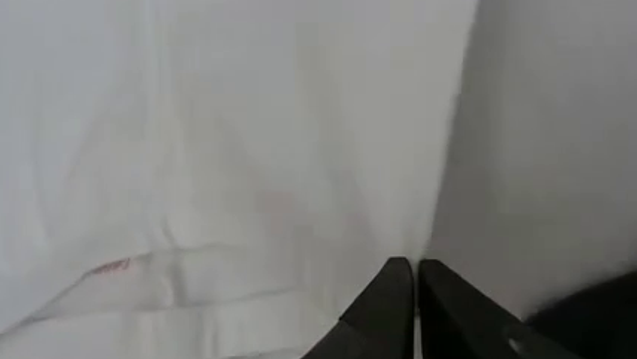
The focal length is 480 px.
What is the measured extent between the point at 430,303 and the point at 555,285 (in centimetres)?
9.2

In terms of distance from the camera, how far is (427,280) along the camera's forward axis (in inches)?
3.52

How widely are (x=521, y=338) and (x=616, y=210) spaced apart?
0.11m

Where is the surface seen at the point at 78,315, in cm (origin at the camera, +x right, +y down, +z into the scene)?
(-10.1, 5.8, 21.3)

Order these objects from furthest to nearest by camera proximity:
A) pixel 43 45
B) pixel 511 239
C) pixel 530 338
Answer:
pixel 43 45 > pixel 511 239 > pixel 530 338

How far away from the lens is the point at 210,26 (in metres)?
0.20

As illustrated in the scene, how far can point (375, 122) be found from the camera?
17.9 centimetres

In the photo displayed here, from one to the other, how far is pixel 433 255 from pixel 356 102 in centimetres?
6.3

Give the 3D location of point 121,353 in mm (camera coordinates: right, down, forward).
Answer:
(-80, 72, 204)

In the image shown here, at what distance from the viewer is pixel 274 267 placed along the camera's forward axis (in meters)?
0.19

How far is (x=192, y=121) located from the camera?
0.20 meters

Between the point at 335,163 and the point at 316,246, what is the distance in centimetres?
3.3

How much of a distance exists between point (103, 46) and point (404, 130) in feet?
0.42

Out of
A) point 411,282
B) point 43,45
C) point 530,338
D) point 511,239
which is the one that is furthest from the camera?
point 43,45

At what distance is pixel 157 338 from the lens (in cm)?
19.9

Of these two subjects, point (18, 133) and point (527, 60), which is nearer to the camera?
point (527, 60)

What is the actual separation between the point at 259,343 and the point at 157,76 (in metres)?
0.11

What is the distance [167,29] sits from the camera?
0.653 ft

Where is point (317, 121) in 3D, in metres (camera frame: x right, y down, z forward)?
(0.000, -0.022, 0.185)

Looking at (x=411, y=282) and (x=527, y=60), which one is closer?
(x=411, y=282)

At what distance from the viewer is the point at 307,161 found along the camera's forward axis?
0.611 ft

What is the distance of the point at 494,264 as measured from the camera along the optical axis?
16.1 centimetres

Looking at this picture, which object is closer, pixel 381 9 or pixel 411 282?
pixel 411 282
